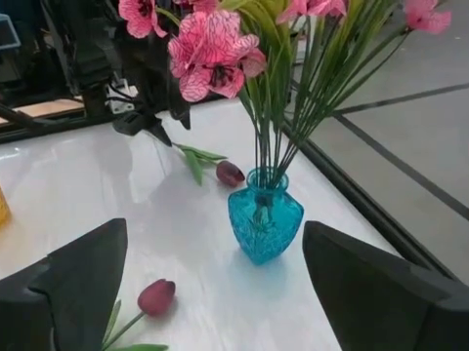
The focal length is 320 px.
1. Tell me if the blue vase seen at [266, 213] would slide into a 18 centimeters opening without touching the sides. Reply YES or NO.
YES.
